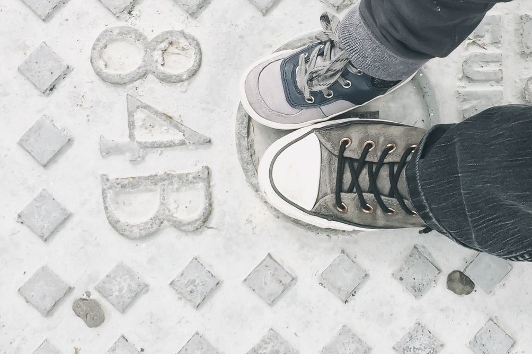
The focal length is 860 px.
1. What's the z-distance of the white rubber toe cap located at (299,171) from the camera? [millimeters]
822 millimeters
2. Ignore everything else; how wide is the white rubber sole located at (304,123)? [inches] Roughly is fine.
3 inches
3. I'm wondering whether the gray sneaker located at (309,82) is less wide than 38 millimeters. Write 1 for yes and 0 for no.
0
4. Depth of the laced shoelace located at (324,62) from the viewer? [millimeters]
792 millimeters
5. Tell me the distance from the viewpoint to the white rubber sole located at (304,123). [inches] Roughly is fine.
33 inches
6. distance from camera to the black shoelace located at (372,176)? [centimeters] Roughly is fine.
82 centimeters
